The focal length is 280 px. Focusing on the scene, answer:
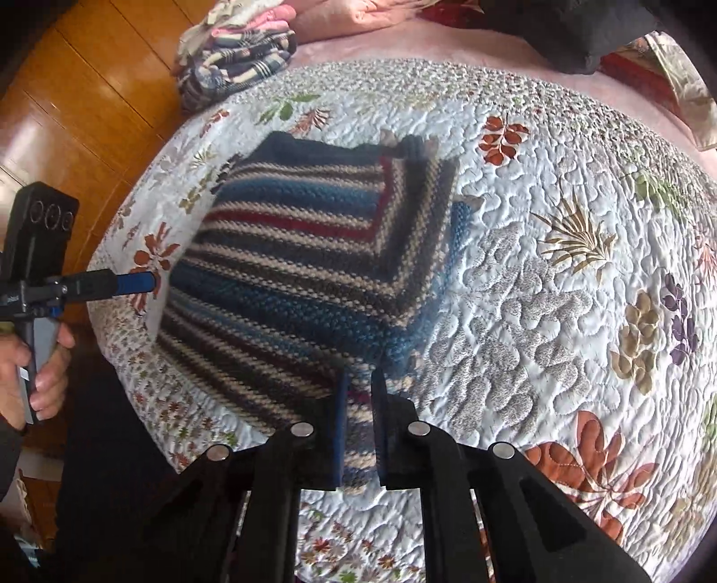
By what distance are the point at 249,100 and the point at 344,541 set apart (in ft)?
2.52

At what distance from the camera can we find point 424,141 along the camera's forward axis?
270mm

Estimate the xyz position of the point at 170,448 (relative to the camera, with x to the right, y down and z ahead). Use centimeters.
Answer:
(-20.7, 15.7, 22.1)

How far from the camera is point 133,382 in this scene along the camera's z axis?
264mm

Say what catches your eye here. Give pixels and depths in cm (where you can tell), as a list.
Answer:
- sweater [291,269]: 18.6 cm
- wooden floor [90,90]

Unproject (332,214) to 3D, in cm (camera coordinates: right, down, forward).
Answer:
(-1.9, -6.7, 19.4)

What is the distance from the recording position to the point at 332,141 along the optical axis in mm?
310

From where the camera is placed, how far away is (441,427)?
0.579 feet

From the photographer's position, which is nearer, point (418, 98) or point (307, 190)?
point (307, 190)

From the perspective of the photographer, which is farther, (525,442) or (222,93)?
(222,93)

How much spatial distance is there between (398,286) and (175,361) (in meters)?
0.21

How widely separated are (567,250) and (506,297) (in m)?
0.08

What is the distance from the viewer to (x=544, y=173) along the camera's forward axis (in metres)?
0.22

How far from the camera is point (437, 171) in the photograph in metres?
0.18

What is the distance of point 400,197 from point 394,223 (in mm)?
24

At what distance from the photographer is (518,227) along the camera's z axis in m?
0.21

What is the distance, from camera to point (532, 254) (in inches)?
7.70
